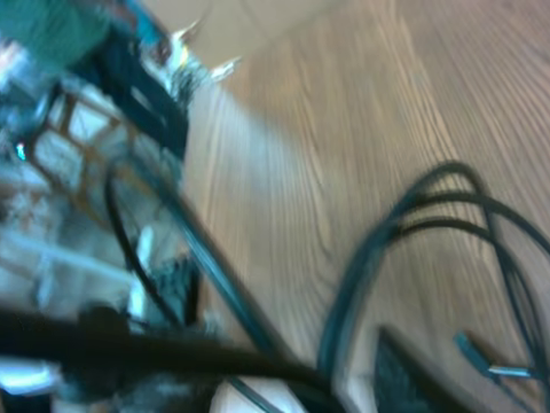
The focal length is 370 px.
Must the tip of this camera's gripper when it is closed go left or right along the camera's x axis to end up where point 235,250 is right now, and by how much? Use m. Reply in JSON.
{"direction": "left", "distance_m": 0.060}

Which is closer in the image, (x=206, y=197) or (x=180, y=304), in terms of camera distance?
(x=180, y=304)

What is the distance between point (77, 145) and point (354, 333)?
216.6 centimetres

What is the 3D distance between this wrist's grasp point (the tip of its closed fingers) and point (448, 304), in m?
0.284

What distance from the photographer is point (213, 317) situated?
1.579 feet

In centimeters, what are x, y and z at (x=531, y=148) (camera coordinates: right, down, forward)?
(25.4, -5.7, 34.8)

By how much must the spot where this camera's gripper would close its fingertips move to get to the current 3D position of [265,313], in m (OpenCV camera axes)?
(-0.017, 0.092, 0.346)

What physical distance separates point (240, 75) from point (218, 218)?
12.41 inches

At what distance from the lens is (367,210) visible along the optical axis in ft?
1.388

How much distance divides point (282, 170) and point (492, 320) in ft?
1.068

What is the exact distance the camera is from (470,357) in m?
0.300

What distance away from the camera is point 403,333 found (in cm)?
34.0

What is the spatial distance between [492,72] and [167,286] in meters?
0.489

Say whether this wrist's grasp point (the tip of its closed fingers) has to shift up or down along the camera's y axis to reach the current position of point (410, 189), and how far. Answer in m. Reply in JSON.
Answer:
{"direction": "up", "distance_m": 0.053}

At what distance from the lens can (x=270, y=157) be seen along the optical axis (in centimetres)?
56.1

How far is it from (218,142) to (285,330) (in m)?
0.366

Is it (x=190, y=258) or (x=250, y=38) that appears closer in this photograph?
(x=190, y=258)

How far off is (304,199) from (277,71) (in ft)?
0.936

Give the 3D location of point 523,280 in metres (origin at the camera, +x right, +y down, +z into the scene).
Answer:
(0.213, 0.063, 0.302)

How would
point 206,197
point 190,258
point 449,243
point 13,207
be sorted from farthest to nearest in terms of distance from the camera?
point 13,207
point 206,197
point 190,258
point 449,243

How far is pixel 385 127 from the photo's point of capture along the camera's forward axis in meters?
0.462

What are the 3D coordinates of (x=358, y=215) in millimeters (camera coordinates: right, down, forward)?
(97, 10, 428)

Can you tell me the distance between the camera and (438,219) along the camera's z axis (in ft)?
1.211

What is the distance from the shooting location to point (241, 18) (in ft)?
2.228

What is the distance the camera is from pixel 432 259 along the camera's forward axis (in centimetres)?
35.5

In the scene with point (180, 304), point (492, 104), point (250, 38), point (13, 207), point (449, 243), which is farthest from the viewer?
point (13, 207)
